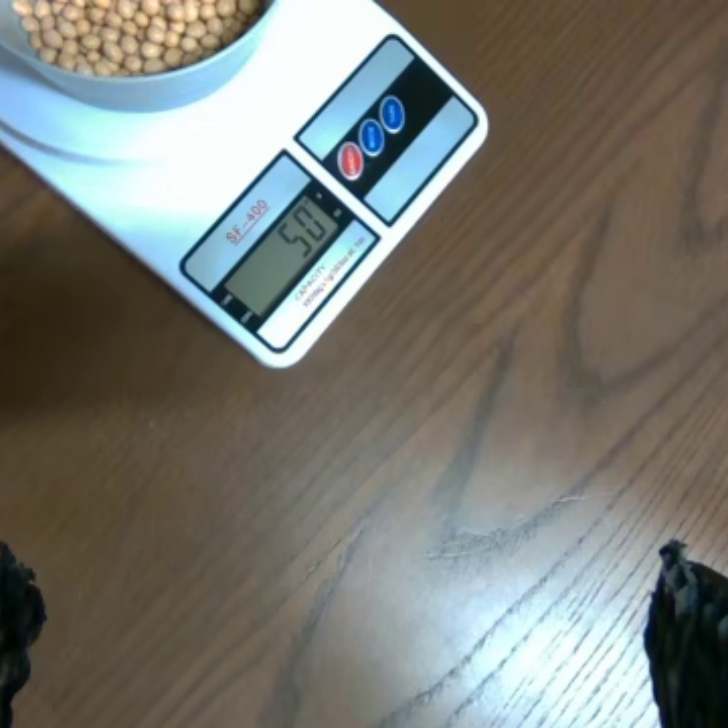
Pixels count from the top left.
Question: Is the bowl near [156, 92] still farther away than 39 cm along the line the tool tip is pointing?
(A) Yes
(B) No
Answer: B

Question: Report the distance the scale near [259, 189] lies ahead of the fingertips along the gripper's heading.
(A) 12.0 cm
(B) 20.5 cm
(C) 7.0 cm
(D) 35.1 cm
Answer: B

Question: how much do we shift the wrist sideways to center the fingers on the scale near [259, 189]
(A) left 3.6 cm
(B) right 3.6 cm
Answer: A

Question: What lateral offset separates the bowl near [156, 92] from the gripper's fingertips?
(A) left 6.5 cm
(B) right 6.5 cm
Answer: A

